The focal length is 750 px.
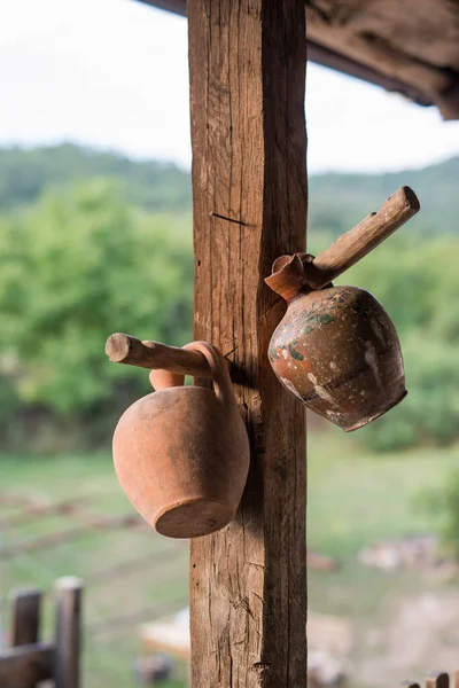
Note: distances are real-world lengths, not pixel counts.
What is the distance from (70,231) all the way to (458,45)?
843 cm

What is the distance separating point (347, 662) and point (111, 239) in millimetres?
5703

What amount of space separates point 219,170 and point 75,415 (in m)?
8.65

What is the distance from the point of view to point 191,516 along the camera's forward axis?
0.94 m

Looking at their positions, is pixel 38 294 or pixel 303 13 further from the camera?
pixel 38 294

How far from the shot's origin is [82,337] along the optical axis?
9242 mm

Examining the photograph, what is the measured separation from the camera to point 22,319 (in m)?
9.25

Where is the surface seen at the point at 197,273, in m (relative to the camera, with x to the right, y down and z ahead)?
(-0.05, -0.10, 1.10)

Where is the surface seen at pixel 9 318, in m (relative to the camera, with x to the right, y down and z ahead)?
(-2.71, -0.32, 9.20)

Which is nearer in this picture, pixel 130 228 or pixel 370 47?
pixel 370 47

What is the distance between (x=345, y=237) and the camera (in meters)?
0.99

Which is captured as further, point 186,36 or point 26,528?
point 26,528

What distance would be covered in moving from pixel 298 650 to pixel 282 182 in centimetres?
66

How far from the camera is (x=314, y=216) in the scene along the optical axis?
10.4 meters

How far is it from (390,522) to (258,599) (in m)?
8.08

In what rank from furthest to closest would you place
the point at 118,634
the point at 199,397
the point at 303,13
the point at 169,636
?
the point at 118,634
the point at 169,636
the point at 303,13
the point at 199,397

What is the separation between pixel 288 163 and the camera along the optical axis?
108 cm

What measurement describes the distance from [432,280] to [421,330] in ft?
2.40

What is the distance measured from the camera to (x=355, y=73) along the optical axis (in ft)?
5.89

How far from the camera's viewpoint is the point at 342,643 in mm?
6789

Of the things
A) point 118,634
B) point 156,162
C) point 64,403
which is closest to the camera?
point 118,634

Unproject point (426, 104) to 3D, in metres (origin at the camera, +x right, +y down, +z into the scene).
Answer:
(0.52, -0.64, 1.98)

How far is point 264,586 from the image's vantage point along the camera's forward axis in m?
1.00
